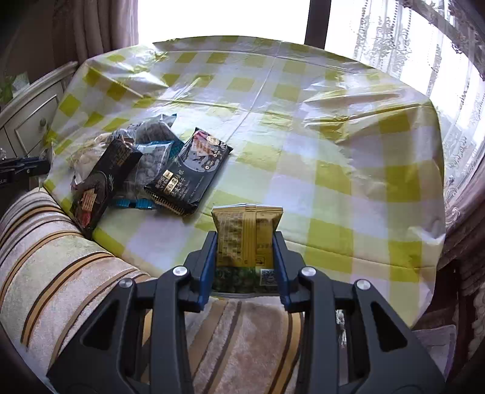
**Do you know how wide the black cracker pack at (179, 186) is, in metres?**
approximately 0.053 metres

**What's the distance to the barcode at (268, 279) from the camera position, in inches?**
approximately 4.0 inches

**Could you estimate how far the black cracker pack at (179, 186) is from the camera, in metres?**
approximately 0.192 metres

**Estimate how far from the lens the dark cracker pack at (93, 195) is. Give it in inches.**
approximately 6.6 inches

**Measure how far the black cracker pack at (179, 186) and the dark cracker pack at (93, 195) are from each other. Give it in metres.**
approximately 0.112 metres

